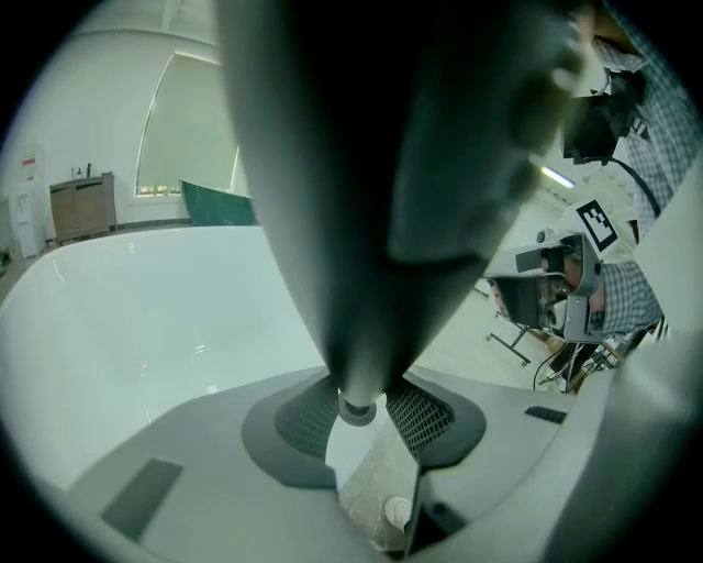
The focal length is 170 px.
Which of these is closer to the viewer: the point at (476, 308) or the point at (204, 230)?

The point at (204, 230) is in front.

Which of these is closer to the viewer: the point at (241, 189) or the point at (252, 250)?

The point at (252, 250) is in front.

Which of these is closer to the viewer: the point at (461, 315) or the point at (359, 433)?

The point at (359, 433) is in front.

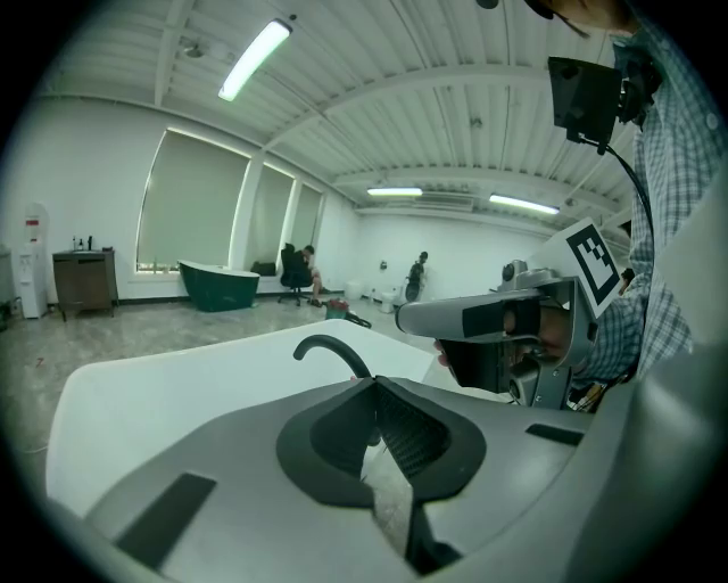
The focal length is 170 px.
Which of these is closer to the viewer: the point at (308, 360) or the point at (366, 294)?

The point at (308, 360) is in front.

Which of these is closer to the viewer: the point at (287, 380) or the point at (361, 235)?

The point at (287, 380) is in front.

Which of these is closer to the viewer: the point at (452, 278) or the point at (356, 213)?

The point at (452, 278) is in front.

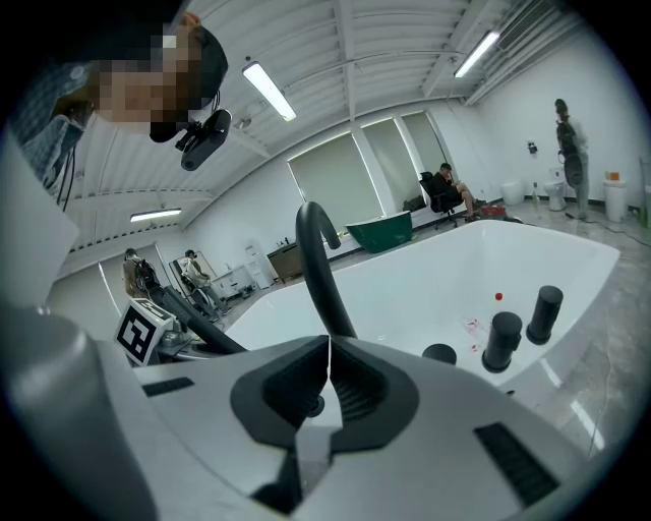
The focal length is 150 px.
Which of these is closer to the viewer: the point at (422, 169) or the point at (233, 267)?

The point at (422, 169) is in front.

